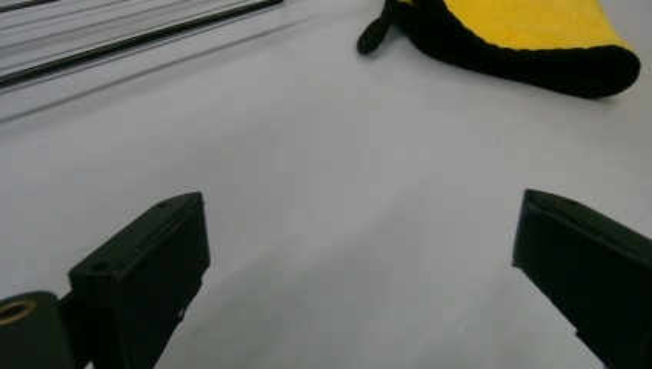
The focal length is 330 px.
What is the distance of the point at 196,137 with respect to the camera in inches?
6.31

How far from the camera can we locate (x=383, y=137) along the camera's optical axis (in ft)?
0.563

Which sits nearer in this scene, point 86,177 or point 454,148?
point 86,177

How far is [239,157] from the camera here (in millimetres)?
156

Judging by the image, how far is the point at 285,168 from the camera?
0.508 feet

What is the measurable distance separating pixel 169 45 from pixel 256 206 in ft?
0.404

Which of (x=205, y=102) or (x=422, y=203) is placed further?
(x=205, y=102)

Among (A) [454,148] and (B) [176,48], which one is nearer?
(A) [454,148]

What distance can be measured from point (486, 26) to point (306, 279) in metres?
0.192

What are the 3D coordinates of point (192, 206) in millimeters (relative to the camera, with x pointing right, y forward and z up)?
(-32, 80, -5)

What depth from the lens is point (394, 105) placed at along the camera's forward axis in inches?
7.30

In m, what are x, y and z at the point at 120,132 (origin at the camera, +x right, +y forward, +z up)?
(-0.098, 0.157, 0.025)

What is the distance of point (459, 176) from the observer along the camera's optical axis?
0.162m

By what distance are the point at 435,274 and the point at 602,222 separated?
7.0 cm

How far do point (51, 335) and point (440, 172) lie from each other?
0.152 metres

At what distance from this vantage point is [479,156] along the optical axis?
0.171m

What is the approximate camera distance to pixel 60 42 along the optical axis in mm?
187

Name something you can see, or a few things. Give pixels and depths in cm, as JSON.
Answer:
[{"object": "cloth", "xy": [538, 29], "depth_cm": 21.4}]
